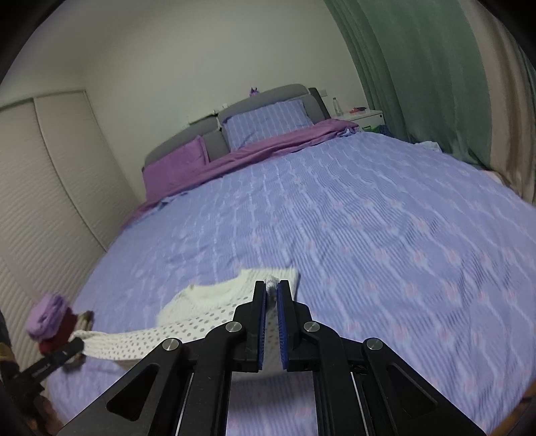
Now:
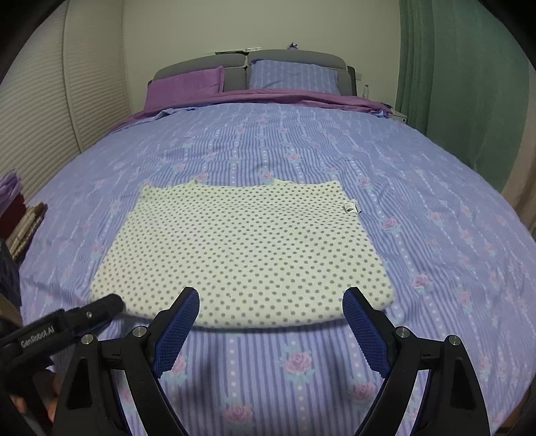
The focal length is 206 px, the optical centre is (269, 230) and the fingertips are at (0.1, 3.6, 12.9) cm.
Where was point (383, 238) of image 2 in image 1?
[322, 297]
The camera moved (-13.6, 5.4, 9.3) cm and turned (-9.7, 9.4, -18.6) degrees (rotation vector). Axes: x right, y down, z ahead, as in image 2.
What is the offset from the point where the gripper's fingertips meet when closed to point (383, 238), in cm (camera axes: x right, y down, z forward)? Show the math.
Match in image 1: (322, 297)
Lens distortion: too large to triangulate
Estimated depth ≈ 21.6 cm
Right of the camera ≈ 13.3 cm
Down from the camera ≈ 1.0 cm
Offset = (right, down, depth) - fingertips = (13.3, 1.0, 21.6) - (0.1, 3.6, 12.9) = (13.2, -2.6, 8.7) cm
Would closing now pinch that exact spot? no
